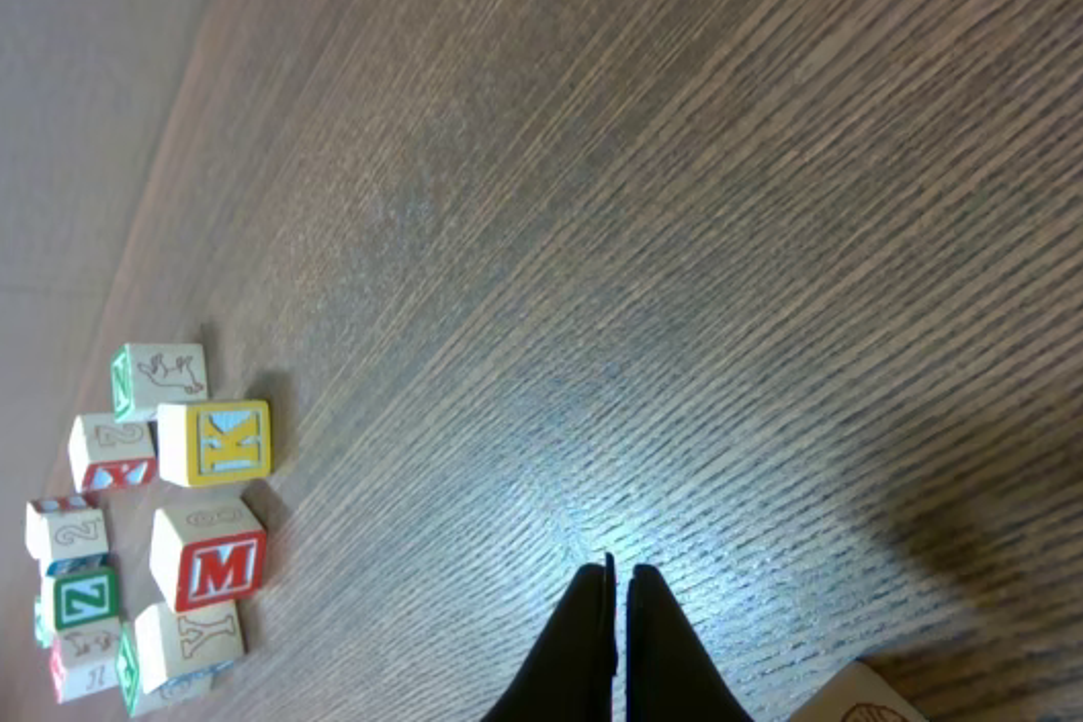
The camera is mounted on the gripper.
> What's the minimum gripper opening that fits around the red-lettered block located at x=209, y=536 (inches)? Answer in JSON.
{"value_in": 1.7}
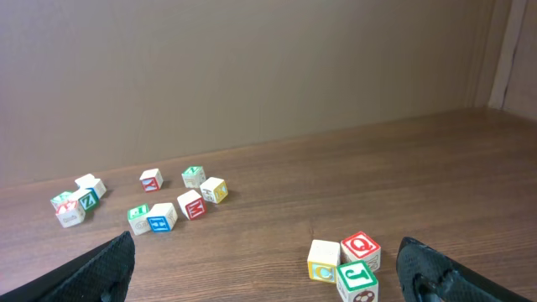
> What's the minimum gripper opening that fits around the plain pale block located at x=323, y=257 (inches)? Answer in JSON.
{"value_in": 1.2}
